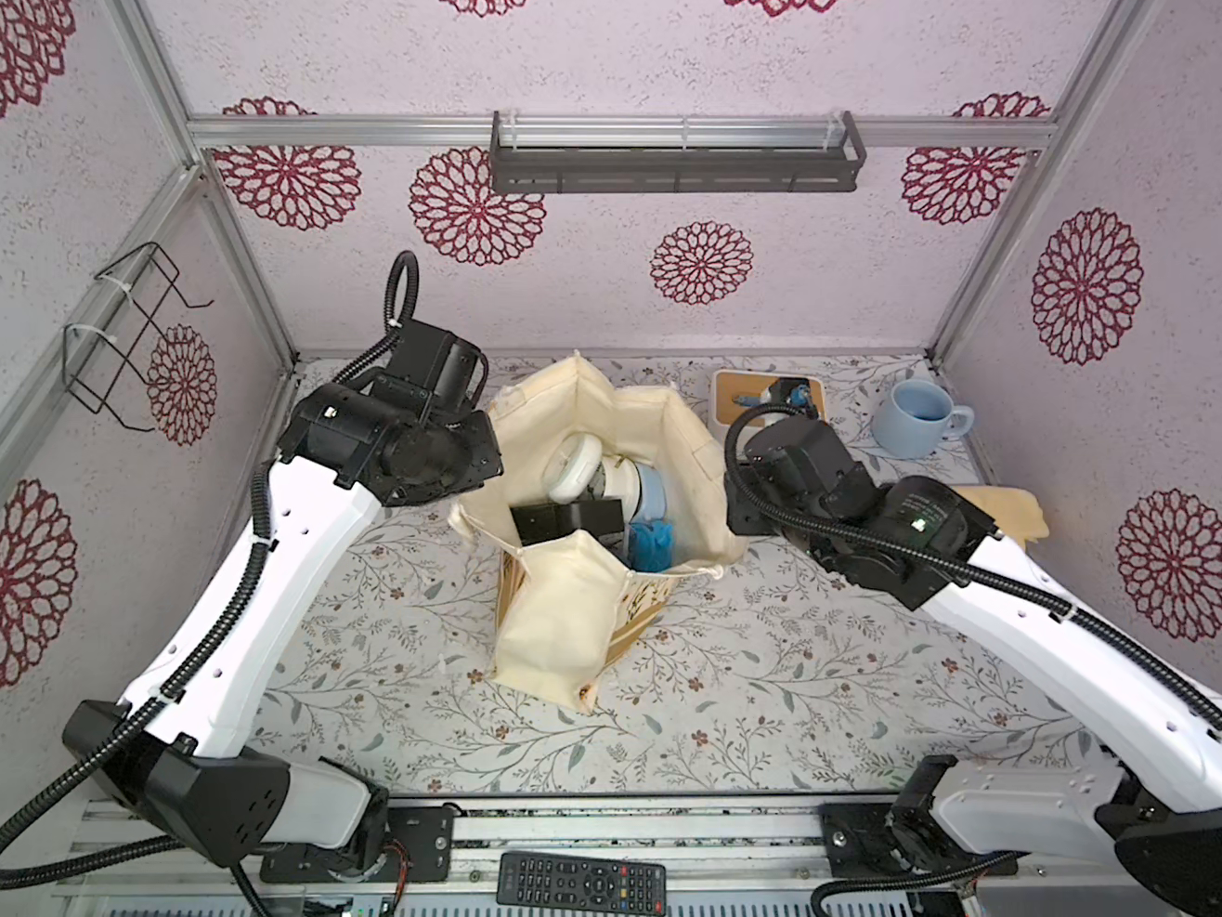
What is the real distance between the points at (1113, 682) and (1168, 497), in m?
0.541
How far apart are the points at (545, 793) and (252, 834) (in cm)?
42.2
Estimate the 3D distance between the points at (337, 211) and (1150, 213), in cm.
107.7
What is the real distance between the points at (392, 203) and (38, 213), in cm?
44.6
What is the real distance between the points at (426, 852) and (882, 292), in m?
1.056
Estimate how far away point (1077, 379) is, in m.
0.949
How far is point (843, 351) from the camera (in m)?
1.247
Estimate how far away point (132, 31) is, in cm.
82.3
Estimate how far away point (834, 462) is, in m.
0.512
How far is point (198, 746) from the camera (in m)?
0.389
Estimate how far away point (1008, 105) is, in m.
0.942
